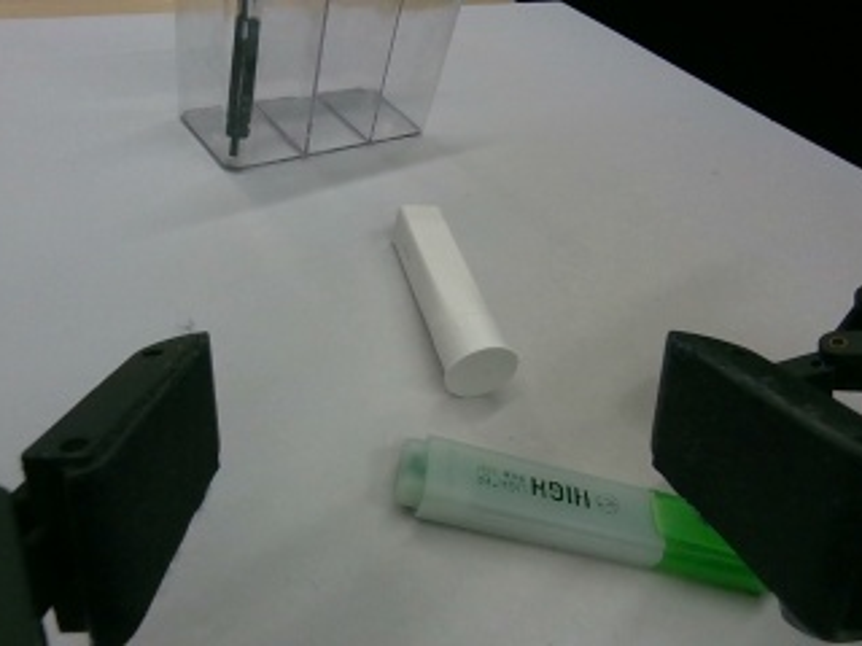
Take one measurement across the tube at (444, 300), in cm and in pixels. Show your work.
True size ≈ 2.4 cm
Edge pixels: (419, 310), (477, 289)
Size in pixels = √((477 − 419)² + (310 − 289)²) = 62 px
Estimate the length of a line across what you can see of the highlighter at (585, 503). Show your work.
True size ≈ 2.4 cm
Edge pixels: (575, 552), (592, 476)
Size in pixels = √((592 − 575)² + (552 − 476)²) = 78 px
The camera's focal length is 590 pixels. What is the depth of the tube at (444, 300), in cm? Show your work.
Distance from the camera = focal length × true size ÷ size in pixels = 590 × 2.4 ÷ 62 = 22.8 cm
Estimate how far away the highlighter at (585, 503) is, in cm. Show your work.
Distance from the camera = focal length × true size ÷ size in pixels = 590 × 2.4 ÷ 78 = 18.2 cm
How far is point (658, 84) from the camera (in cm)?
50.0
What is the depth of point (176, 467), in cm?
8.3
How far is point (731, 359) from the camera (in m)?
0.085
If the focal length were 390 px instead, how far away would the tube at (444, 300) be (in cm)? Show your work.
Distance from the camera = focal length × true size ÷ size in pixels = 390 × 2.4 ÷ 62 = 15.1 cm
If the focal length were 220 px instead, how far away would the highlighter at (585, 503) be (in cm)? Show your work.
Distance from the camera = focal length × true size ÷ size in pixels = 220 × 2.4 ÷ 78 = 6.8 cm
